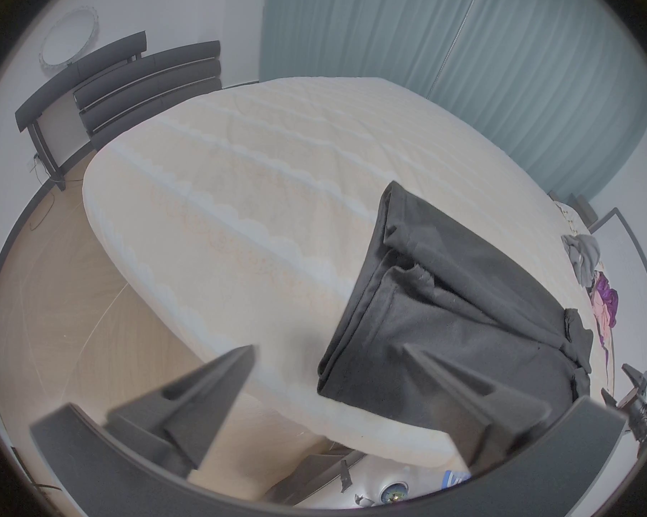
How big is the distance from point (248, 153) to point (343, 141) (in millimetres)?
128

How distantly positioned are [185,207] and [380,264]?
165mm

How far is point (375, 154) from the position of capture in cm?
22.8

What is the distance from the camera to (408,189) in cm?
20.2

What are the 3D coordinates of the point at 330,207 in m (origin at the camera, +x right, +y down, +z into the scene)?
(0.006, -0.044, 0.158)

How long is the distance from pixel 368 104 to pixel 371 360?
523mm

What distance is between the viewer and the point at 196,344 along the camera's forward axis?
0.098 meters

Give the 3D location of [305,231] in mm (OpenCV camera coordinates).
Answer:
(-14, -21, 141)

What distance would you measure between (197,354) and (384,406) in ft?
0.406

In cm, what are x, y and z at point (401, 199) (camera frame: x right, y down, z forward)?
(7.8, -6.0, 17.4)

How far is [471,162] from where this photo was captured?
0.337 m

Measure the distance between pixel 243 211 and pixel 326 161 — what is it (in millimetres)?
113

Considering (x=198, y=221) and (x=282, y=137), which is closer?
(x=198, y=221)

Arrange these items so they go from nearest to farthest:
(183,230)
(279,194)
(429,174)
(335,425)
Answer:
(335,425) → (183,230) → (279,194) → (429,174)

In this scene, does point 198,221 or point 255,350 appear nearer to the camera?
point 255,350

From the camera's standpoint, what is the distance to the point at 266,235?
0.133 m

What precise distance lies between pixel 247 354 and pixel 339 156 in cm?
21.8

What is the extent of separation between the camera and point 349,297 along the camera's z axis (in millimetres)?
123

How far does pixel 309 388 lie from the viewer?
0.315 ft

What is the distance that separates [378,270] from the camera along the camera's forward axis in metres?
0.135

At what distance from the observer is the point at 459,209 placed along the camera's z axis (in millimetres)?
214

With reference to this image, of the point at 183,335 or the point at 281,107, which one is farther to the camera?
the point at 281,107

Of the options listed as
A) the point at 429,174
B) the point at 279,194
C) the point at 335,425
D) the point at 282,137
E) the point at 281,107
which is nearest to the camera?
the point at 335,425
